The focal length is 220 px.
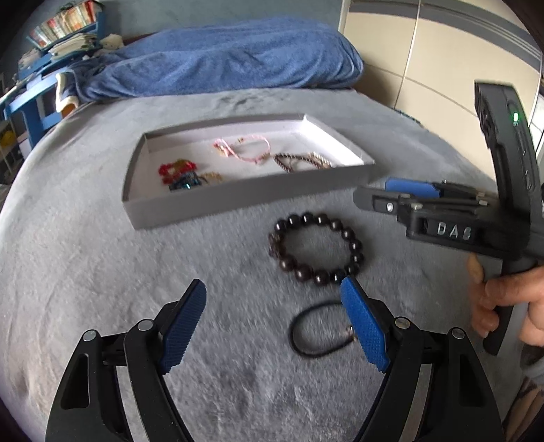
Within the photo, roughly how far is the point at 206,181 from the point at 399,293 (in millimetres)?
228

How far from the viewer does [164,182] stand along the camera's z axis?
23.7cm

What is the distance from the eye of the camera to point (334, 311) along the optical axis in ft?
0.488

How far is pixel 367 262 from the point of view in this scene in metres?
0.184

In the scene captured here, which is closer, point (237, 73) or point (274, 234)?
point (274, 234)

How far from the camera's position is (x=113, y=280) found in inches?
5.66

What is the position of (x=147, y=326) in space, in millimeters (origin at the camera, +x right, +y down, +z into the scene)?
(-48, 40, 65)

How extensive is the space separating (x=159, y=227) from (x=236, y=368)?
147 millimetres

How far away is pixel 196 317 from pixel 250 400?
0.069 m

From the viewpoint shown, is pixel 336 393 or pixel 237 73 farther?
pixel 237 73

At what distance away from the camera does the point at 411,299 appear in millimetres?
156

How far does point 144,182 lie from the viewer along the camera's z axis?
9.13 inches

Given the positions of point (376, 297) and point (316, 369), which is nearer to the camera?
point (316, 369)

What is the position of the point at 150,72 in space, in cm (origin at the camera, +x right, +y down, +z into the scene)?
(-48.3, -59.1, 60.0)

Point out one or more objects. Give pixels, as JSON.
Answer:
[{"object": "fuzzy grey bedspread", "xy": [82, 267]}, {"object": "thin black cord bracelet", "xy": [317, 332]}]

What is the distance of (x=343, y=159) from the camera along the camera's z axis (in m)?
0.307

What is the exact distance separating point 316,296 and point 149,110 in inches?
24.36

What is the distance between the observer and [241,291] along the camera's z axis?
0.509ft
